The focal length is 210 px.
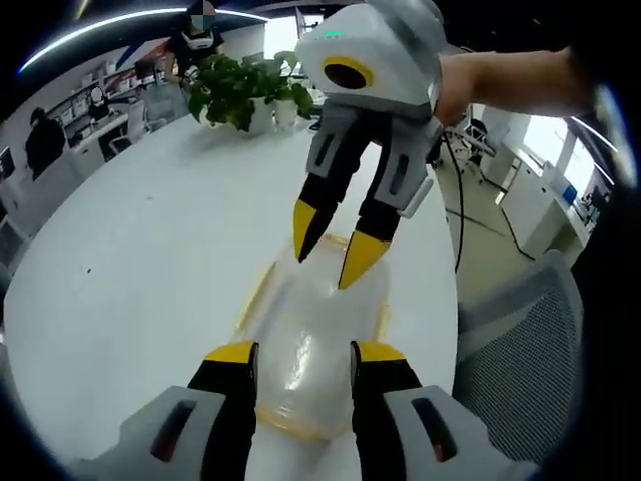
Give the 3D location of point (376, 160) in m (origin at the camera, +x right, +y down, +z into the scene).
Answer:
(0.160, -0.212, 0.508)

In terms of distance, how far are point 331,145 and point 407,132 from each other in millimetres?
58

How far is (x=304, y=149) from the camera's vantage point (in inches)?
20.31

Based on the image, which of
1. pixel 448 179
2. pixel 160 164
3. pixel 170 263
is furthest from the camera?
pixel 448 179

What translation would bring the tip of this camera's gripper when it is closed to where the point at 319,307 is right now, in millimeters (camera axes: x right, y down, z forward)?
(9, 25, 116)

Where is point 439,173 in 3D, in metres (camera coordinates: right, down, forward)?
(1.629, -0.895, 2.328)

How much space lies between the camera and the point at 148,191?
375 mm

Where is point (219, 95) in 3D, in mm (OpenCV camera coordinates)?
(-255, -394, 429)

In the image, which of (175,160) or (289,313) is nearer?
(289,313)

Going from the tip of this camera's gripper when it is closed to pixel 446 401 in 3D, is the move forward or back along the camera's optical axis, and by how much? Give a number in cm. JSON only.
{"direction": "back", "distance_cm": 8.0}

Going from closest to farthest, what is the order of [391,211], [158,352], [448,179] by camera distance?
[391,211], [158,352], [448,179]

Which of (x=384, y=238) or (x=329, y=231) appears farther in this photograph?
(x=329, y=231)

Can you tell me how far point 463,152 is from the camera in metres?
2.931

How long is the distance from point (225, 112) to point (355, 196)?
1.488 feet

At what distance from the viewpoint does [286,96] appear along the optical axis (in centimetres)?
49.3

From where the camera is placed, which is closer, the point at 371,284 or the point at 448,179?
the point at 371,284

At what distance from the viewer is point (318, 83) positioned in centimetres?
10.9

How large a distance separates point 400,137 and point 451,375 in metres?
0.263

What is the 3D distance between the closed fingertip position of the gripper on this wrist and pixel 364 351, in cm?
4.2

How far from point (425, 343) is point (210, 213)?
0.376 metres

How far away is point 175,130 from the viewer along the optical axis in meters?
0.673

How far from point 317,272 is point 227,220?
6.68 inches

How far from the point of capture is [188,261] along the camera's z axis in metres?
0.265

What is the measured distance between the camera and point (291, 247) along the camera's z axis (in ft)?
0.976

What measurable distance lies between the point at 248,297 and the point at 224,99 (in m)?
0.521

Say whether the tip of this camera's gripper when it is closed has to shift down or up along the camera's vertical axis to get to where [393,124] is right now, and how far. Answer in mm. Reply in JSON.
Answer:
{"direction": "up", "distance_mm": 129}

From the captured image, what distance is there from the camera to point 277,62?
433mm
